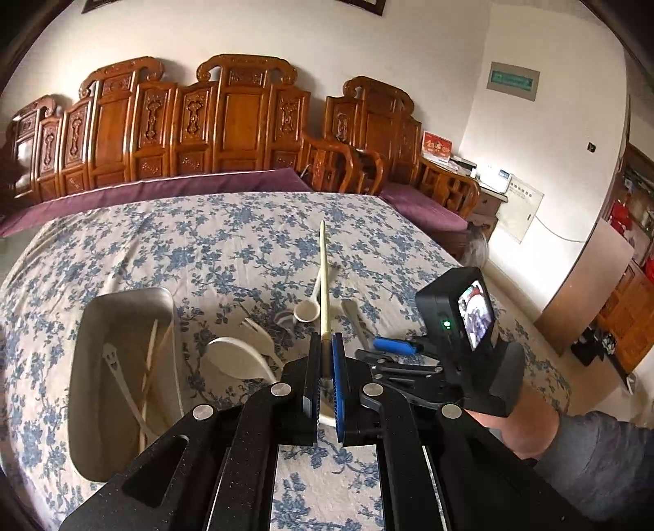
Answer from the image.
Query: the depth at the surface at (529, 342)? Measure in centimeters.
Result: 37 centimeters
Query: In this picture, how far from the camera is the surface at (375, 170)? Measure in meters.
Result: 0.93 meters
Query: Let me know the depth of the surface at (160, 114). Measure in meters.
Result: 0.81 meters
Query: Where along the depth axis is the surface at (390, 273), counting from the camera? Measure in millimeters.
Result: 450 millimeters
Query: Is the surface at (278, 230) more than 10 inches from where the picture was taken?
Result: yes
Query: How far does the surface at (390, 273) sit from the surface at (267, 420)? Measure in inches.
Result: 16 inches
